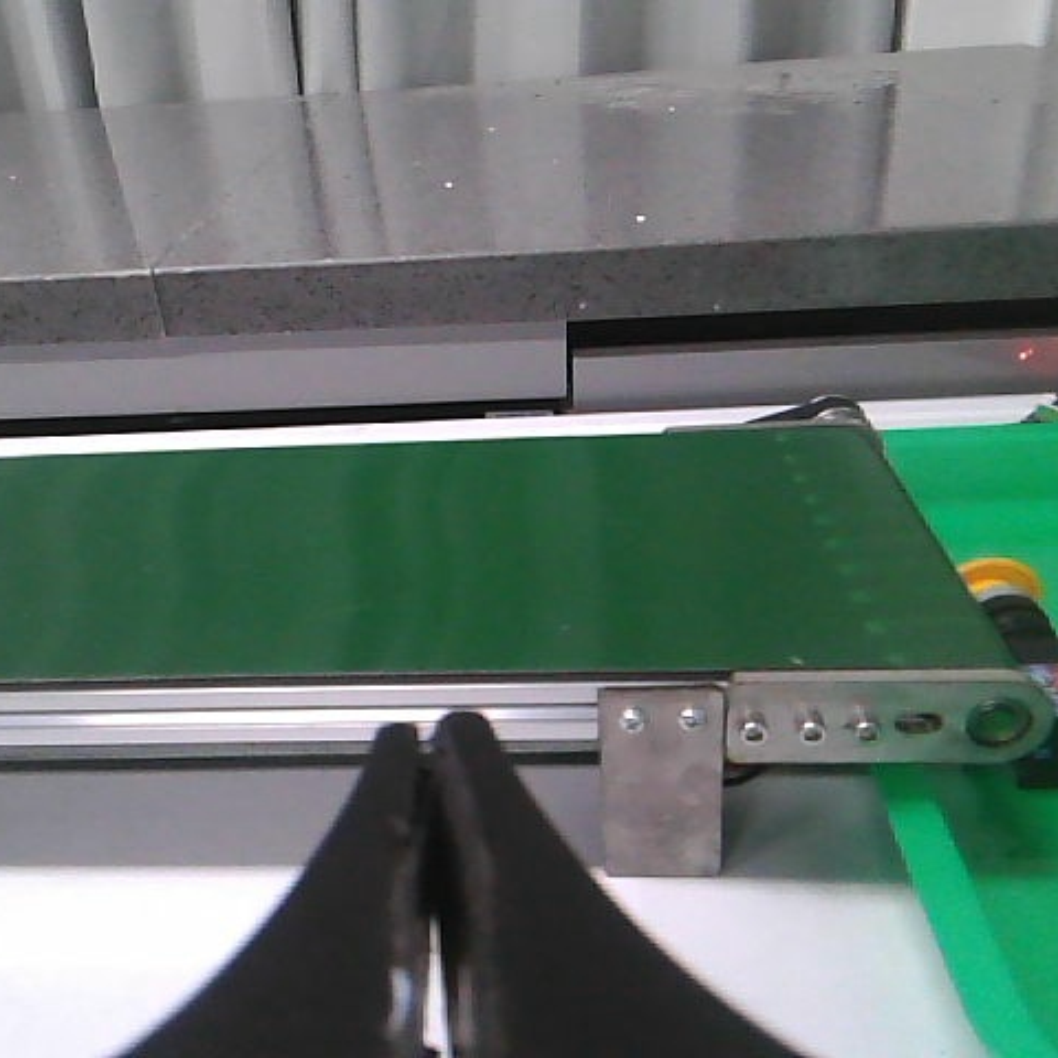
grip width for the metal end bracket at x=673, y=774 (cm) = 3.1
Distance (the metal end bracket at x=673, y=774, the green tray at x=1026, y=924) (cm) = 9.1
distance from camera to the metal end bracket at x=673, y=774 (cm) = 28.4
